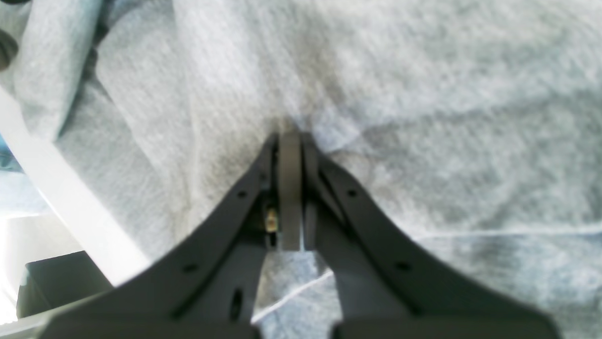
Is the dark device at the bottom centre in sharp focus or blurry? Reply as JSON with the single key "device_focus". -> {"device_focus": "blurry"}
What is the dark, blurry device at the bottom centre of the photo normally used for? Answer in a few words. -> Grasping and holding objects
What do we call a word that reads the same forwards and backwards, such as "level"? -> A word that reads the same in both directions is called a palindrome.
Estimate the camera's range to the shirt fabric @ [428, 109]. (in millimeters) Just the number. -> 100
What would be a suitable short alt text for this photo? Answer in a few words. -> Gripper over crumpled grey fabric
Tell me the distance between the spot at [570, 241] and the shirt fabric @ [428, 109]. (in millimeters) Just the number. -> 66
